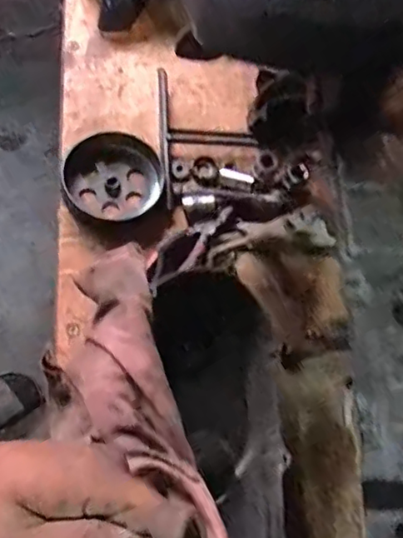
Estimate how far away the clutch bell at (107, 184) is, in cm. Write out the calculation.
Edge pixels: (60, 179), (165, 179)
Actual span ≈ 12.0 cm
Span in the image = 165 − 60 = 105 px
Focal length ≈ 600 px
Distance from the camera = focal length × actual span / span in the image = 600 × 12.0 / 105 = 68.6 cm
